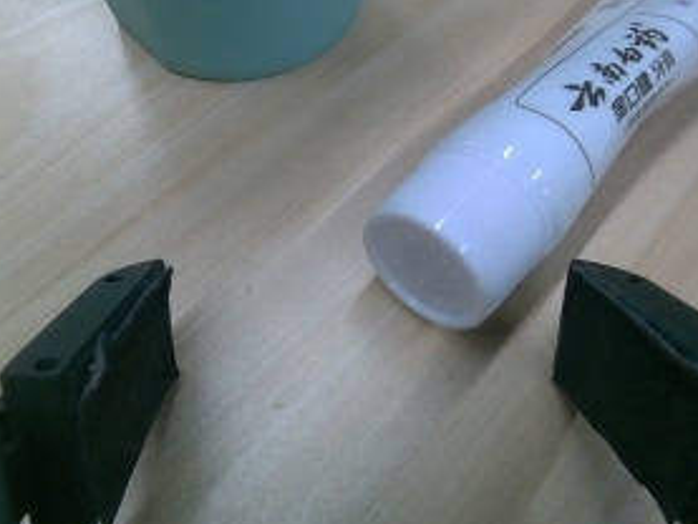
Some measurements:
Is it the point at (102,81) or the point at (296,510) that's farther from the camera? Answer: The point at (102,81).
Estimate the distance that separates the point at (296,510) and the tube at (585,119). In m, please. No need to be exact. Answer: Approximately 0.08 m.
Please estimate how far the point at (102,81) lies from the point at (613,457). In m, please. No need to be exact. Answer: Approximately 0.15 m.
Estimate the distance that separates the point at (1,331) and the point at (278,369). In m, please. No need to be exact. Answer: Approximately 0.06 m.
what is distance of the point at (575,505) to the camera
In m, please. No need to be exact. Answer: Approximately 0.10 m.
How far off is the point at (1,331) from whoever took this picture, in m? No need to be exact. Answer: Approximately 0.11 m.
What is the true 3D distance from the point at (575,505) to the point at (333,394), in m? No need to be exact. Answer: Approximately 0.05 m.
